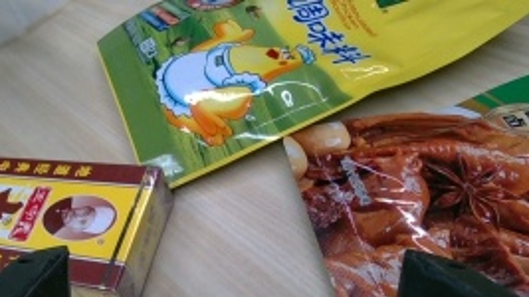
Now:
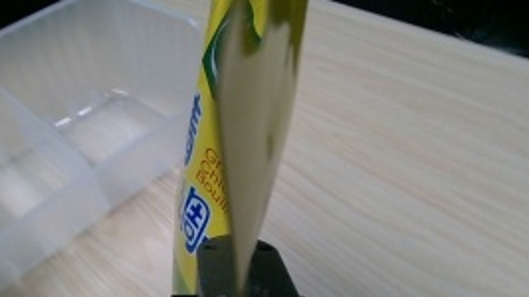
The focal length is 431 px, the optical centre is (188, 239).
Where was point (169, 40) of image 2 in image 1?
out of view
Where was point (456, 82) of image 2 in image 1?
out of view
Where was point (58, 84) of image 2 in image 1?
out of view
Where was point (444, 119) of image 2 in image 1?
out of view
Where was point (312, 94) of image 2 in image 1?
out of view
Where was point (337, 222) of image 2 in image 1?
out of view
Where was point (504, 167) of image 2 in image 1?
out of view
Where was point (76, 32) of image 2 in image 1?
out of view
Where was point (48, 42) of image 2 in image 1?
out of view
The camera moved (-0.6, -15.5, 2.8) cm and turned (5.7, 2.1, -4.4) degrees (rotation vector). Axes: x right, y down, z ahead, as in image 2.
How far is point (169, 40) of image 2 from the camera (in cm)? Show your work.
Match in image 1: out of view, so can't triangulate
Depth ≈ 32.5 cm
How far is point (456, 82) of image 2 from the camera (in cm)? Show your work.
Match in image 1: out of view, so can't triangulate
Depth ≈ 35.4 cm
